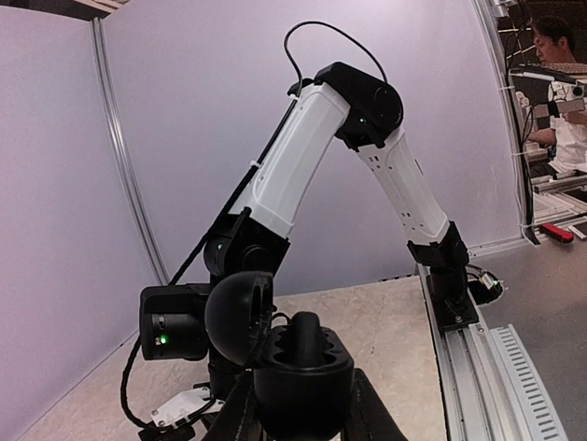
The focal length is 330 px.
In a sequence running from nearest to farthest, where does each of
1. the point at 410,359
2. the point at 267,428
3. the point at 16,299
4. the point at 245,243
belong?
the point at 267,428 → the point at 245,243 → the point at 410,359 → the point at 16,299

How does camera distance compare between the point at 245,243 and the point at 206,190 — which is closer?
the point at 245,243

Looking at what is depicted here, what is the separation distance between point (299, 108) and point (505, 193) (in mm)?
593

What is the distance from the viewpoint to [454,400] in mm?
329

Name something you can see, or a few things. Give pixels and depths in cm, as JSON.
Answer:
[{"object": "case", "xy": [300, 374], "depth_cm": 6.4}]

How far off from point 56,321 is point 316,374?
2.548 feet

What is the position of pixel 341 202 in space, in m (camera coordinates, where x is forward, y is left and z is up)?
(0.770, -0.112, 0.043)

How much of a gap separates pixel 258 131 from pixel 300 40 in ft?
0.798

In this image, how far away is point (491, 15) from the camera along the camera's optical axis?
546 mm

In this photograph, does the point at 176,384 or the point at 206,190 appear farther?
the point at 206,190

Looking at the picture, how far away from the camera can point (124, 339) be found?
77.0 centimetres

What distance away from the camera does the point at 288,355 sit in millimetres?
72

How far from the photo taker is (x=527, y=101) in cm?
57.8

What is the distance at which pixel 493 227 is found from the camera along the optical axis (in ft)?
2.283

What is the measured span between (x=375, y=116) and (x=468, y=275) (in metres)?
0.414

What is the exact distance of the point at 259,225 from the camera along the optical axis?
31.5 cm

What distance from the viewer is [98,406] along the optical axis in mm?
469

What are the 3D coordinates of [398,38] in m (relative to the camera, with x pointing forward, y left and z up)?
(0.640, -0.235, 0.409)
